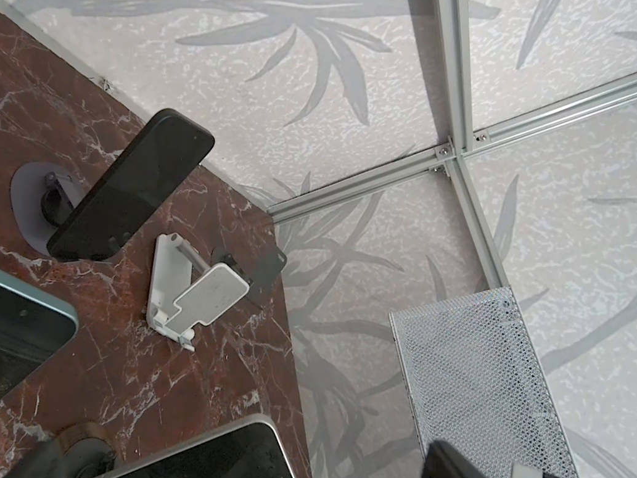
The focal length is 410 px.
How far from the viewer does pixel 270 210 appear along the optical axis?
0.908 meters

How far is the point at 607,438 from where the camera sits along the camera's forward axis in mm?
681

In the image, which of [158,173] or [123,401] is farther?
[123,401]

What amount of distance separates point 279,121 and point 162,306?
349 millimetres

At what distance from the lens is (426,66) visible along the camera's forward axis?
24.76 inches

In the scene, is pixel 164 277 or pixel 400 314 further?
pixel 400 314

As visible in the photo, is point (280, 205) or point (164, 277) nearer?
point (164, 277)

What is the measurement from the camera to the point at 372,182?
859 mm

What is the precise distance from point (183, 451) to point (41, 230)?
213 mm

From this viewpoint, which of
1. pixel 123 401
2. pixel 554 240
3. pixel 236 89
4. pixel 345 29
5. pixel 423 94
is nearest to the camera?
pixel 123 401

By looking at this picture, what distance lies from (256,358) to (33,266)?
0.397m

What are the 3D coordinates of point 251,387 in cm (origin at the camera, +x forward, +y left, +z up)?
(60.6, 10.2, -20.3)

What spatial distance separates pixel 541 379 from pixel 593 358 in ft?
0.383

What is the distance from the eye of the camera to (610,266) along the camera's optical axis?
73.1 centimetres

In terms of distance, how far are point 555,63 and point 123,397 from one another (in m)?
0.734

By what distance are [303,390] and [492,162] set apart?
1.744ft

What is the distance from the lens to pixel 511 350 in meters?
0.665

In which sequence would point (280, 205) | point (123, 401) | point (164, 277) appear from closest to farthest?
point (123, 401), point (164, 277), point (280, 205)

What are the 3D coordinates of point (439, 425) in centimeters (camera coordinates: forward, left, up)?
(69.5, -17.8, -26.9)

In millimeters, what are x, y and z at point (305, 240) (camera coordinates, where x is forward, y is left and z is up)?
(903, 36, -2)

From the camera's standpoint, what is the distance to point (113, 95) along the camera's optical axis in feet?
1.505

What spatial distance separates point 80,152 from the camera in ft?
1.268

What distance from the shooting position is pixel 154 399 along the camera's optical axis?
15.95 inches
